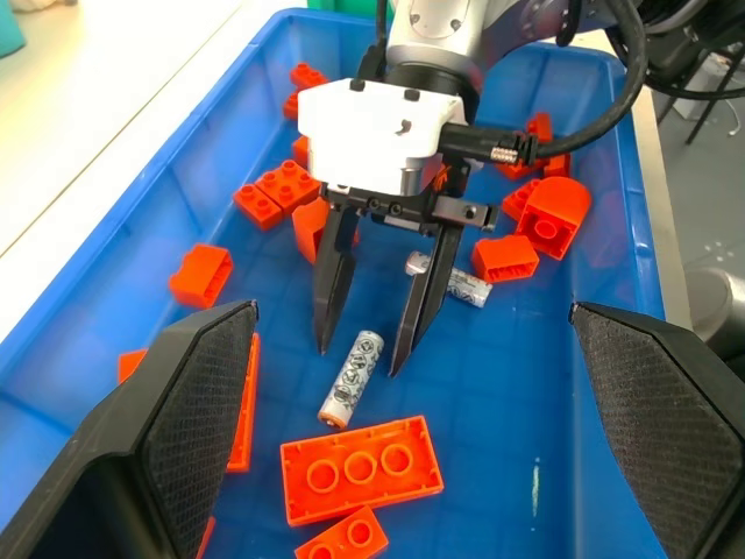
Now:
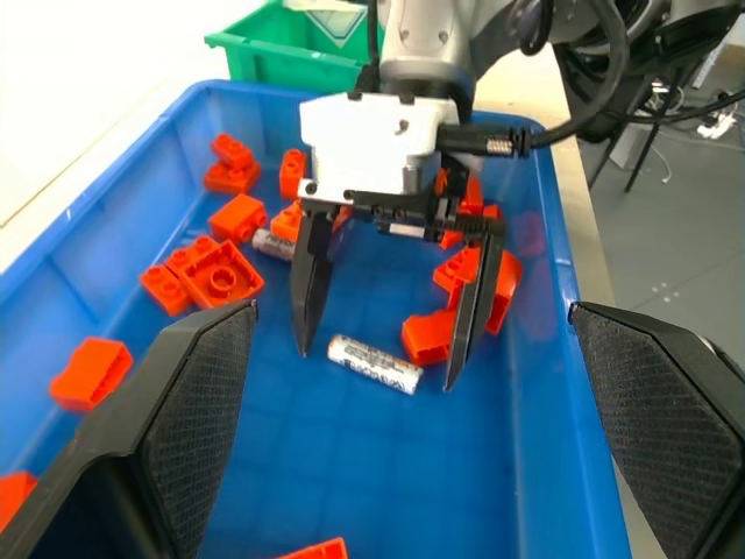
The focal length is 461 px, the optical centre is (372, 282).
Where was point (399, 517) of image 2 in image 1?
[469, 406]
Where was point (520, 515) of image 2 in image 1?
[576, 411]
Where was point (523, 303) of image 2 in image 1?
[589, 231]
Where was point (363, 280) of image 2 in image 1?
hidden
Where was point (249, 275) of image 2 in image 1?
hidden
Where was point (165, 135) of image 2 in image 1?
[255, 61]
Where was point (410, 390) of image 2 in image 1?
[480, 303]
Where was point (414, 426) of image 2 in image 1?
[482, 335]
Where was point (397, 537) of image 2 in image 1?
[466, 422]
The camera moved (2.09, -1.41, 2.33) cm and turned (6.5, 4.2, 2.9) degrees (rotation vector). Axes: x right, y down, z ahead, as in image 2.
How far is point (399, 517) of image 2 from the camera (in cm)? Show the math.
In image 1: (469, 406)
Lens distortion: small
With the camera's turn undone = (469, 406) rotated by (-6.5, -4.2, -2.9) degrees = (445, 458)
Parallax in y = 458 - 517 = -59 px
Pixels from centre = 458 - 282 = 176 px
Depth = (focal length * move down - pixels from centre * move ahead) / parallax = (461 * (-1.41) - 176 * 2.33) / (-59) = (-650.01 - 410.08) / (-59) = -1060.09 / (-59) = 18.0 cm
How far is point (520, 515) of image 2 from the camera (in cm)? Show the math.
In image 1: (576, 411)
Lens distortion: small
With the camera's turn undone = (576, 411) rotated by (-6.5, -4.2, -2.9) degrees = (551, 455)
Parallax in y = 455 - 515 = -60 px
Pixels from centre = 455 - 282 = 173 px
Depth = (focal length * move down - pixels from centre * move ahead) / parallax = (461 * (-1.41) - 173 * 2.33) / (-60) = (-650.01 - 403.09) / (-60) = -1053.1 / (-60) = 17.6 cm
